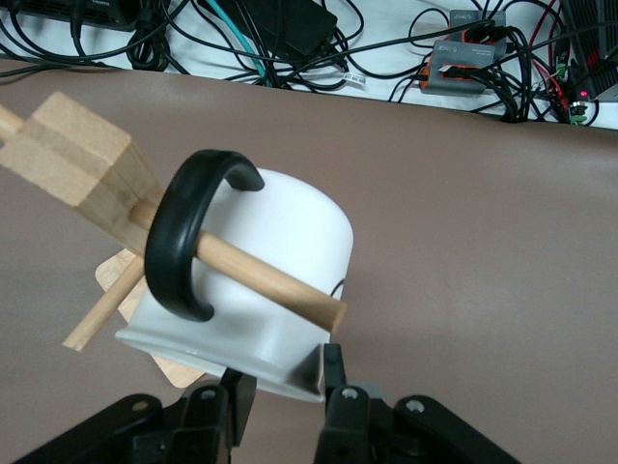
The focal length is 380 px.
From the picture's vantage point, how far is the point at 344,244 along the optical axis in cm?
16.6

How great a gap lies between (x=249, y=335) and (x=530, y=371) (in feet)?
1.539

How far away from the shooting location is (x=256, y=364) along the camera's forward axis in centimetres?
13.6

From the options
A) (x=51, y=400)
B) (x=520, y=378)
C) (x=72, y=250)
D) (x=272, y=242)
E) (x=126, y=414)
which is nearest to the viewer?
(x=126, y=414)

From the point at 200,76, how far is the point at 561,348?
587 millimetres

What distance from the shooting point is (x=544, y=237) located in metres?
0.520

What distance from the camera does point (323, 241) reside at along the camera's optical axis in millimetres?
155

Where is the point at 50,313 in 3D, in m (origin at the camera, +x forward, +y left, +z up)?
(0.392, 0.276, -0.082)

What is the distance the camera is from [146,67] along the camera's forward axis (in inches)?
18.48

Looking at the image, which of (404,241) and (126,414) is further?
(404,241)

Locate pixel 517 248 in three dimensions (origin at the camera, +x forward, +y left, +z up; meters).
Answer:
(0.508, -0.280, -0.017)

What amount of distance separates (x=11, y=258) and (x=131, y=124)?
0.650 ft

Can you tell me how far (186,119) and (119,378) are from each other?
308 millimetres

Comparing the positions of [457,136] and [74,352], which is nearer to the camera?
[74,352]

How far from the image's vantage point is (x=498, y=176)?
529mm

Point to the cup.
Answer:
(280, 242)

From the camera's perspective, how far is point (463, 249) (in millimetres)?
493

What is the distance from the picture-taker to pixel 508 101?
0.503 metres
